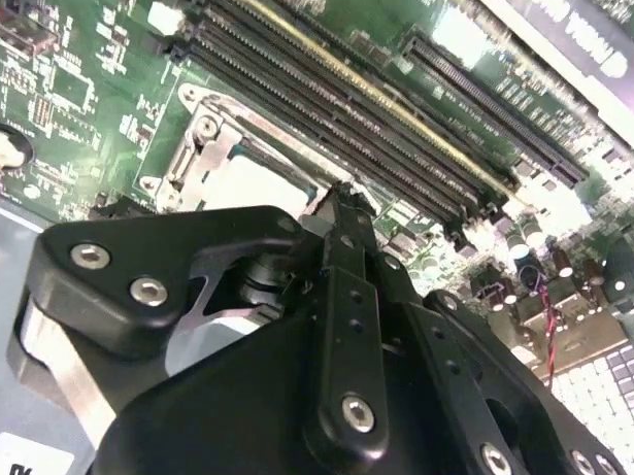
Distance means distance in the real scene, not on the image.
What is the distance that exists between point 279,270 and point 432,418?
52 mm

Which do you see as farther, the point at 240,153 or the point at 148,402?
the point at 240,153

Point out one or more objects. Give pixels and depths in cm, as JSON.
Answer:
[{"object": "cpu", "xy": [259, 178], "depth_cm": 18.1}]

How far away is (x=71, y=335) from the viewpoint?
0.221ft

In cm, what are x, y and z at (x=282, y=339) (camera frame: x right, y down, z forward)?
(-0.7, 2.0, 7.9)

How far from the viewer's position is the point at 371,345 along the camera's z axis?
0.256 feet

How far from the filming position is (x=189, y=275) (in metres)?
0.078

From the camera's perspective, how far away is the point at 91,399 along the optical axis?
0.064 metres

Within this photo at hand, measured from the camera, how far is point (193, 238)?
0.087m

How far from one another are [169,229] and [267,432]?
46 millimetres

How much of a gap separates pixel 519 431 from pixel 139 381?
0.078 metres

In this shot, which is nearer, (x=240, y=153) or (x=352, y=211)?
(x=352, y=211)

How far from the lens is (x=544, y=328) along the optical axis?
0.208 m

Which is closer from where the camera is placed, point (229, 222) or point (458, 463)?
point (458, 463)

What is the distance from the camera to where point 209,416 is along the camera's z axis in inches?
2.32

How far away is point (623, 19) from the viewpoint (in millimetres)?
132

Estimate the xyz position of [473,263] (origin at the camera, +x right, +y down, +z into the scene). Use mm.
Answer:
(79, 13, 207)

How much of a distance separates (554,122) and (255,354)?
5.76 inches
